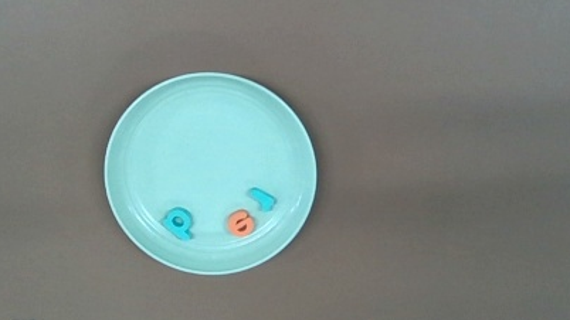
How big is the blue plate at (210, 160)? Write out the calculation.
Actual size ≈ 19.7 cm
Opposite edges: (105, 173), (315, 173)
Apparent size = 315 - 105 = 210 px
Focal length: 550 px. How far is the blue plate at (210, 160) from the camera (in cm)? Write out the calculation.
Depth = focal length · actual size / apparent size = 550 · 19.7 / 210 = 51.6 cm
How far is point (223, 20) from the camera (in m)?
0.501
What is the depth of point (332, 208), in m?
0.541
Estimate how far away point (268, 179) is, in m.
0.531
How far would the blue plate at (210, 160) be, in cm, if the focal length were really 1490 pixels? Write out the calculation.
Depth = focal length · actual size / apparent size = 1490 · 19.7 / 210 = 139.8 cm
